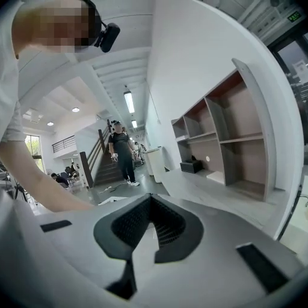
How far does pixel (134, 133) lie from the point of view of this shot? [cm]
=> Roughly 446.4cm.
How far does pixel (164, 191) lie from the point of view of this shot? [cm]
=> Roughly 162.1cm.
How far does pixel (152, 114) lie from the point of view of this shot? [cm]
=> Roughly 258.9cm.
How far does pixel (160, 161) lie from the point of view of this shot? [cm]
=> Roughly 205.8cm.
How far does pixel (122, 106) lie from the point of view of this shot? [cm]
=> Roughly 314.9cm.
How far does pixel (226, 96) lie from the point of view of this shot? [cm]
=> Roughly 40.8cm.
